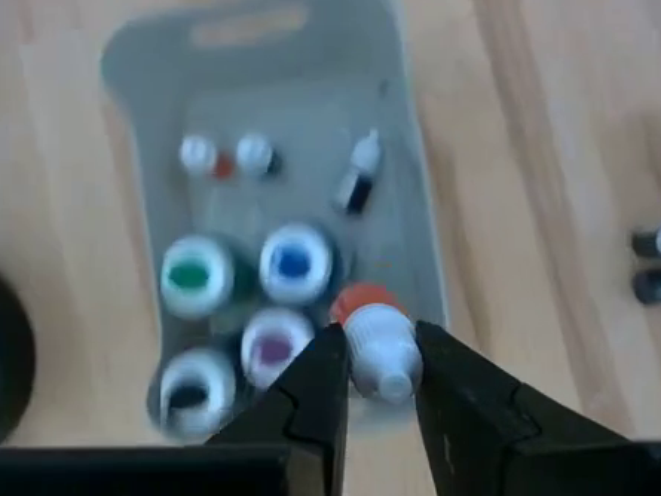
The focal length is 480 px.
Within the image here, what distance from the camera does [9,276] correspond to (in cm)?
30.1

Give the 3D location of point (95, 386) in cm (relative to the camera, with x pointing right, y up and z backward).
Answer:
(-14.4, -8.5, -29.3)

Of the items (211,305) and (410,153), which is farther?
(410,153)

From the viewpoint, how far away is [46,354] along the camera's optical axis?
0.297 m

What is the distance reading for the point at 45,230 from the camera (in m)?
0.300

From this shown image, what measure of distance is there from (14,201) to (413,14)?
0.889 feet

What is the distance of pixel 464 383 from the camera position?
75 millimetres

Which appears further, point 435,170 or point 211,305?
point 435,170

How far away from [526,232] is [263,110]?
0.547 feet

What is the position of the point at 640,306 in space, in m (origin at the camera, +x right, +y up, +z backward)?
(0.171, -0.032, -0.263)

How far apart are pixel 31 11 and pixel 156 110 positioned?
4.37 inches

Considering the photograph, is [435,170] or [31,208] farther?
[31,208]

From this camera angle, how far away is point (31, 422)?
297 mm

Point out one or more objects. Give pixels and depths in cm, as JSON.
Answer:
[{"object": "small food coloring bottle", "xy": [375, 339], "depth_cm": 9.0}, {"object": "round-topped bottles", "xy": [199, 276], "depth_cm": 18.7}]

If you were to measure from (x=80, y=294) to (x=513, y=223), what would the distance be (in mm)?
262

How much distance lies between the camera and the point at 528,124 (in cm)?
27.1

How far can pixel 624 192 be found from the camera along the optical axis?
0.265 meters

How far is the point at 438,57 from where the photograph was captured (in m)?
0.277
